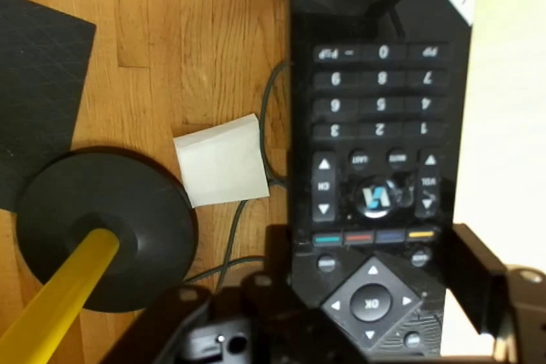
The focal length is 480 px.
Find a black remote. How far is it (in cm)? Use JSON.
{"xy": [381, 21], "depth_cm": 14.0}
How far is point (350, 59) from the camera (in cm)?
14.2
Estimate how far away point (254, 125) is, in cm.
91.3
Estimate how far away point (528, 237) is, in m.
0.203
